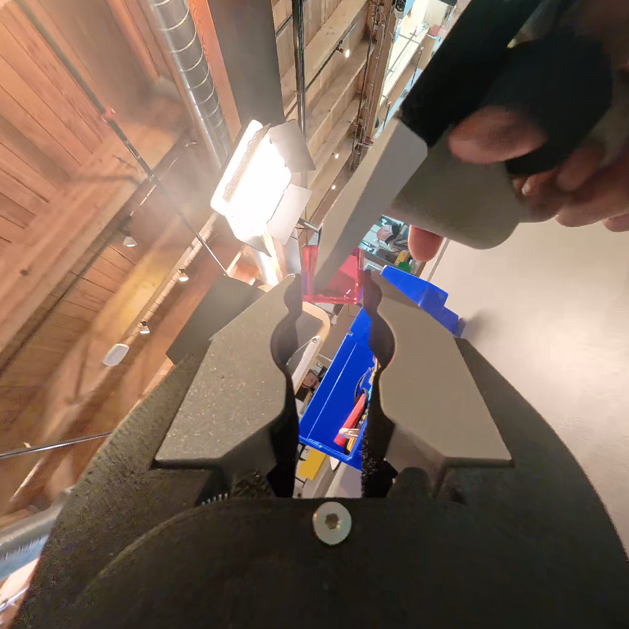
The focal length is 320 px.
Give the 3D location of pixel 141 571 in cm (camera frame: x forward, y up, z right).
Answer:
(4.7, -3.7, -2.4)

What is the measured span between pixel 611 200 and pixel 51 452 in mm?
5384

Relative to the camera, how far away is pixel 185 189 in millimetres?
3760

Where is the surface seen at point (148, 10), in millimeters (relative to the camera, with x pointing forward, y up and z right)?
(1748, 1653, -898)

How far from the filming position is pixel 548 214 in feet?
0.415

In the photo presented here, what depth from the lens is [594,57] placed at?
0.079 meters

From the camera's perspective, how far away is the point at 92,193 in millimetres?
2566

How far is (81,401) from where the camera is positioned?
3426 millimetres

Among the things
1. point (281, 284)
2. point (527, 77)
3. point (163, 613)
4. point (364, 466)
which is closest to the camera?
point (163, 613)

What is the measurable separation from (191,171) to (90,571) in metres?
4.253

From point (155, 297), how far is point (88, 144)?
1605mm

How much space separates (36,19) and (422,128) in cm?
232.5

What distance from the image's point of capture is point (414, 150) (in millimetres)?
93

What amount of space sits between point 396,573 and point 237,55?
321.6 cm

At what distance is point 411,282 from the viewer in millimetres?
355

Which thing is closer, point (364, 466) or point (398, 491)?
point (398, 491)

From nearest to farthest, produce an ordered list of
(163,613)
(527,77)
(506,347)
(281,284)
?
1. (163,613)
2. (527,77)
3. (281,284)
4. (506,347)

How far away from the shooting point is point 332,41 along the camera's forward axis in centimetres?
447.0

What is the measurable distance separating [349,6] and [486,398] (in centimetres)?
646.3

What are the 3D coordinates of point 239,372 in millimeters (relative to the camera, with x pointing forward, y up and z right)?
(84, -15, -19)

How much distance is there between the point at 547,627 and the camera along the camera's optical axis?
0.130ft

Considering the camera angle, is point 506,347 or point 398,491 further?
point 506,347

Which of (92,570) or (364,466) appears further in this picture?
(364,466)
